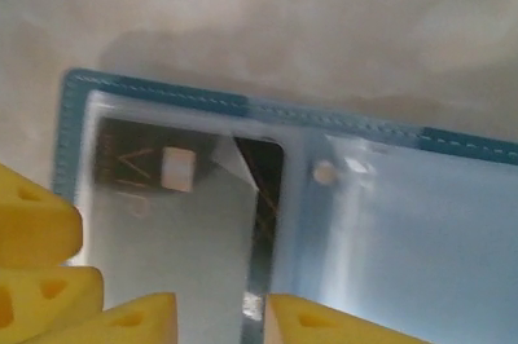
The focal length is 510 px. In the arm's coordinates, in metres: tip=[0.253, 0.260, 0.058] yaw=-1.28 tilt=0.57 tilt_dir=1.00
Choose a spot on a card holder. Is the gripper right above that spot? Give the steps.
Card holder: pixel (482, 247)
Going straight down, the gripper lands at: (280, 261)
Offset right in the image ≈ 0.046 m
Offset up in the image ≈ 0.007 m
Image right, in the arm's axes = (cos(yaw), sin(yaw)) = (cos(-1.28), sin(-1.28)) = (0.287, -0.958)
Image up, in the arm's axes = (-sin(yaw), cos(yaw)) = (0.958, 0.287)
Move = offset right · image right + offset up · image up = 0.046 · (0.287, -0.958) + 0.007 · (0.958, 0.287) = (0.020, -0.042) m
Goal = tip + move = (0.253, 0.260) + (0.020, -0.042) = (0.273, 0.218) m
Length of the move = √(0.020² + (-0.042)²) = 0.047 m
Lined up (within 0.02 m)? 0.047 ≥ 0.02, so no
